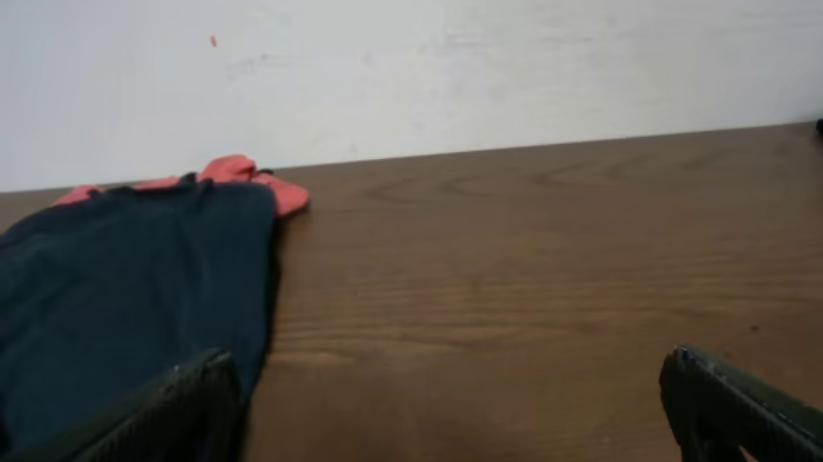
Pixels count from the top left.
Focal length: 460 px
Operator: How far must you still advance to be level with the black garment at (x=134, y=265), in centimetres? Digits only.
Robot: 24.5
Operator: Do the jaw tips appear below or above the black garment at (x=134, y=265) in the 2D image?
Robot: below
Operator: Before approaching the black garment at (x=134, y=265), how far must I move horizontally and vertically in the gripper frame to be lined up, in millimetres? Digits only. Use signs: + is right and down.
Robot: (-263, 133)
